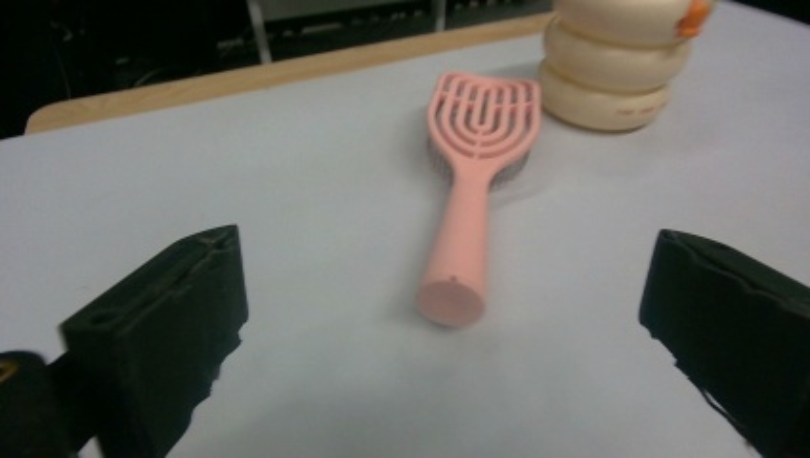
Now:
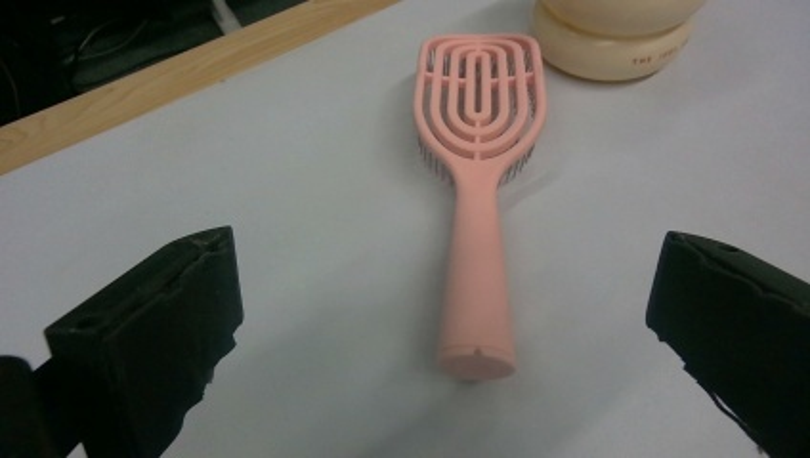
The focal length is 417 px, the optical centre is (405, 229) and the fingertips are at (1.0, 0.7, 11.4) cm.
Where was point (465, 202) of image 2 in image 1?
[460, 188]
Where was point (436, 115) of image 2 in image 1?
[445, 122]
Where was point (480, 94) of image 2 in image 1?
[485, 113]
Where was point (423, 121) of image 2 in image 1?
[433, 125]
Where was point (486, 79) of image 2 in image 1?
[491, 104]
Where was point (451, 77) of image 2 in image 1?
[462, 98]
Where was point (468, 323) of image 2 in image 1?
[448, 260]
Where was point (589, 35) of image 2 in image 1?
[583, 87]
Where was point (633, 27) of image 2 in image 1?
[620, 82]
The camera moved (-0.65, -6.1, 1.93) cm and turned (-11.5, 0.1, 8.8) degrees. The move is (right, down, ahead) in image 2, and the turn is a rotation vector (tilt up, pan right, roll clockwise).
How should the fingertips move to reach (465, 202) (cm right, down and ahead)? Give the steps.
Match in image 1: (460, 188)
Lens distortion: small
With the camera's turn undone = (460, 188) rotated by (11.5, -0.1, -8.8) degrees = (448, 93)
Shift in y = 93 − 202 = -109 px
Pixels from centre = 93 − 229 = -136 px
Depth = (focal length × move down − pixels from centre × move ahead) ÷ shift = (417 × (-6.1) − (-136) × 1.93) ÷ (-109) = (-2543.7 − (-262.48)) ÷ (-109) = -2281.22 ÷ (-109) = 20.9 cm
Right of the camera = (x − centre x) × depth ÷ focal length = (465 − 405) × 20.9 ÷ 417 = 3.0 cm
Down from the camera = (y − centre y) × depth ÷ focal length = (202 − 229) × 20.9 ÷ 417 = -1.4 cm
Offset = (right, down, depth) − fingertips = (3.0, -1.4, 20.9) − (1.0, 0.7, 11.4) = (2.0, -2.1, 9.5) cm
Between the fingers? no
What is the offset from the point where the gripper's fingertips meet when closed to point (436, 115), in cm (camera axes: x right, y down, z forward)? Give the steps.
Match in image 1: (445, 122)
Lens distortion: small
With the camera's turn undone = (445, 122) rotated by (11.5, -0.1, -8.8) degrees = (422, 22)
Shift in y = 22 − 115 = -93 px
Pixels from centre = 22 − 229 = -207 px
Depth = (focal length × move down − pixels from centre × move ahead) ÷ shift = (417 × (-6.1) − (-207) × 1.93) ÷ (-93) = (-2543.7 − (-399.51)) ÷ (-93) = -2144.19 ÷ (-93) = 23.1 cm
Right of the camera = (x − centre x) × depth ÷ focal length = (436 − 405) × 23.1 ÷ 417 = 1.7 cm
Down from the camera = (y − centre y) × depth ÷ focal length = (115 − 229) × 23.1 ÷ 417 = -6.3 cm
Offset = (right, down, depth) − fingertips = (1.7, -6.3, 23.1) − (1.0, 0.7, 11.4) = (0.7, -7.0, 11.7) cm
Between the fingers? no
